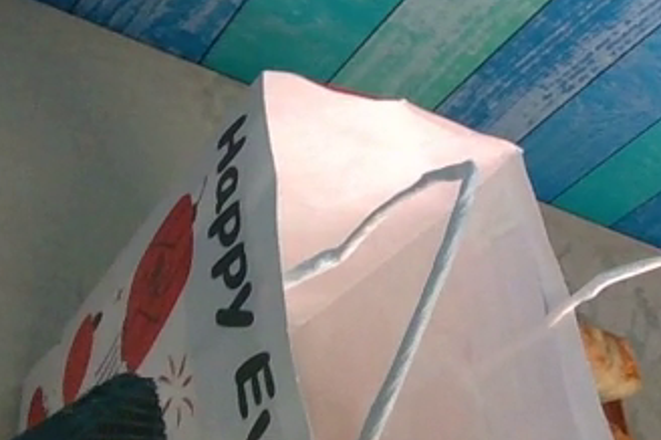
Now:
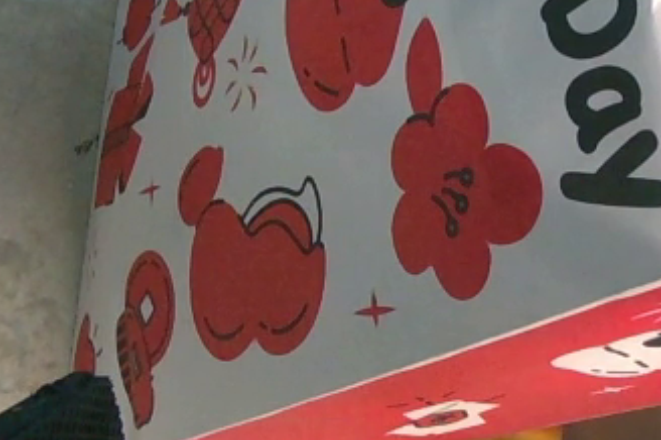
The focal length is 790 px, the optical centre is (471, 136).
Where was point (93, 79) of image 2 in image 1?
out of view
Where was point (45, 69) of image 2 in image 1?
out of view
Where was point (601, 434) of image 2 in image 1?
out of view
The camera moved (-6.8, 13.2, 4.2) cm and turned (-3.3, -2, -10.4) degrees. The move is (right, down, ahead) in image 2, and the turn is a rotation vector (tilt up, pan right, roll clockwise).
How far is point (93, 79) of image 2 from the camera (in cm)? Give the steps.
Same point in image 1: out of view, so can't triangulate
Depth ~ 33.0 cm
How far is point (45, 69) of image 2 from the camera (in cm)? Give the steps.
Same point in image 1: out of view, so can't triangulate
Depth ~ 31.6 cm
